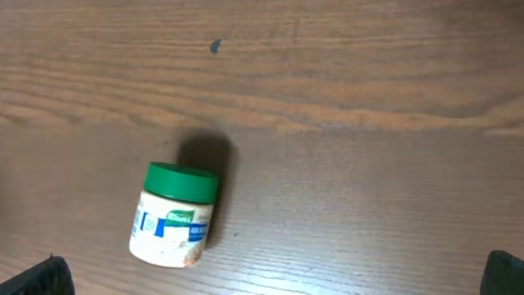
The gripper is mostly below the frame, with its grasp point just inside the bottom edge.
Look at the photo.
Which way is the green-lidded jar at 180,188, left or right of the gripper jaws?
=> left
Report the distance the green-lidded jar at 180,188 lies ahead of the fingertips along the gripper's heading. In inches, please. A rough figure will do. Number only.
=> 9
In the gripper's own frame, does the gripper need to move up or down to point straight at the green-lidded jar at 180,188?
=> down
